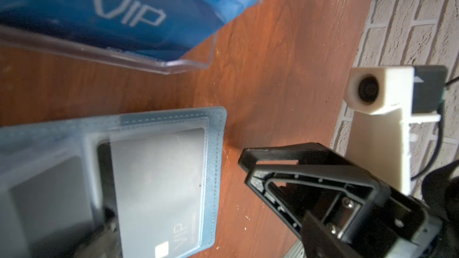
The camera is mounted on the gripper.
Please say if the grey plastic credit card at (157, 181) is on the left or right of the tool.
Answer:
Left.
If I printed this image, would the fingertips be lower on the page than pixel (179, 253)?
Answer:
No.
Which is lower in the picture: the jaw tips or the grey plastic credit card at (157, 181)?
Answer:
The jaw tips.
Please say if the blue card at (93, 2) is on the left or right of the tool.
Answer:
Left.
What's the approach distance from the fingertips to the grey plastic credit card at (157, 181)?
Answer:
0.022 metres.
